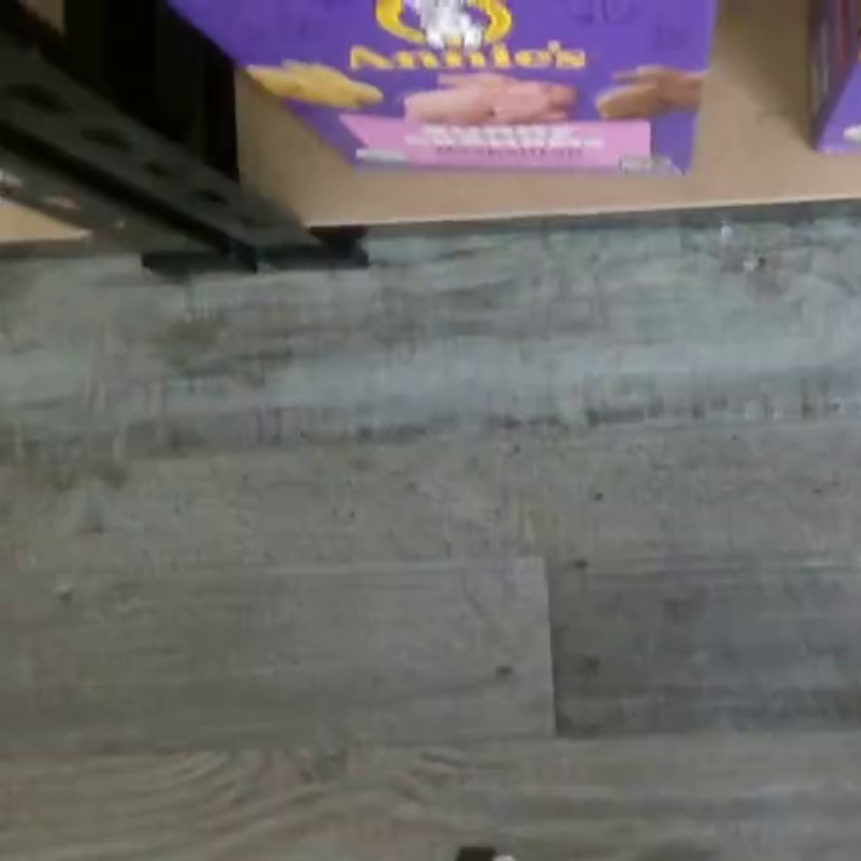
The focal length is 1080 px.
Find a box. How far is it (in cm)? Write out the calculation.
Location: (562, 85)
Edges: (266, 86), (702, 86)
Size in the image = 702 − 266 = 436 px
Actual size ≈ 13.3 cm
Distance = focal length × actual size / size in the image = 1080 × 13.3 / 436 = 32.9 cm
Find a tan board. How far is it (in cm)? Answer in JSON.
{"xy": [757, 160], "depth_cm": 43.9}
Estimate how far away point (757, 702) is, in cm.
50.1
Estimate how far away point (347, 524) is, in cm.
52.1
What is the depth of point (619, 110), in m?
0.349
